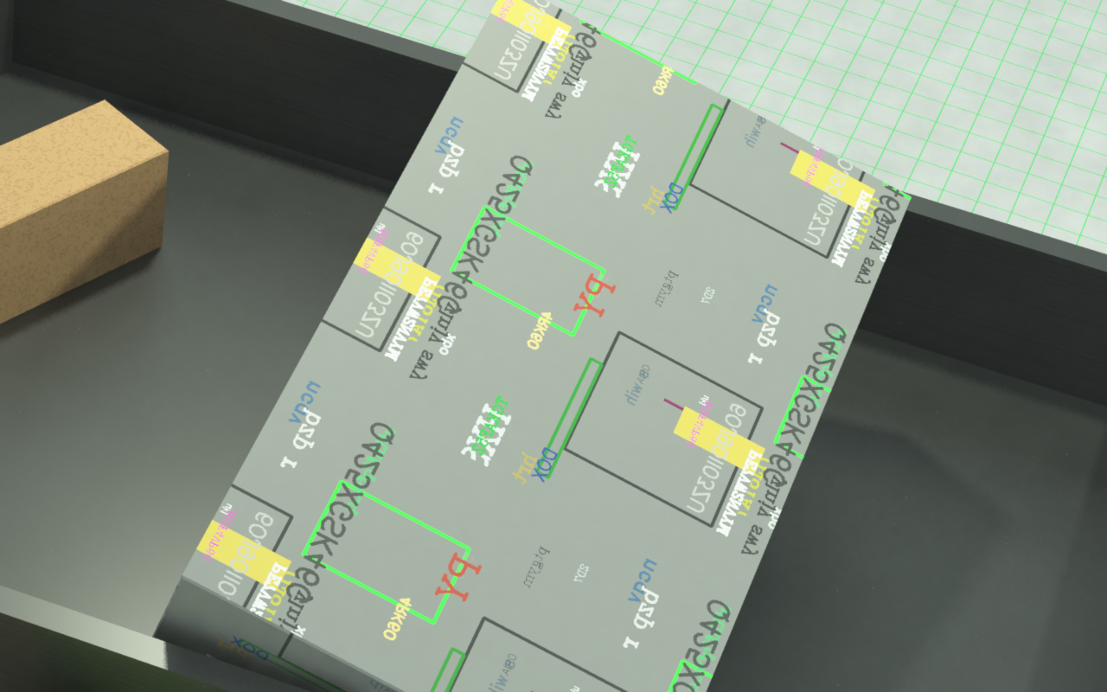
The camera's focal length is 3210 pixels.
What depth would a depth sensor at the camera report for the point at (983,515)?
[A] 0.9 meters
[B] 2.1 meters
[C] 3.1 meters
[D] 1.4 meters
[D] 1.4 meters
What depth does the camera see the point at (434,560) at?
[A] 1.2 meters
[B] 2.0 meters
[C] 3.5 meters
[A] 1.2 meters
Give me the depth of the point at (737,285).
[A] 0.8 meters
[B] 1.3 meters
[B] 1.3 meters
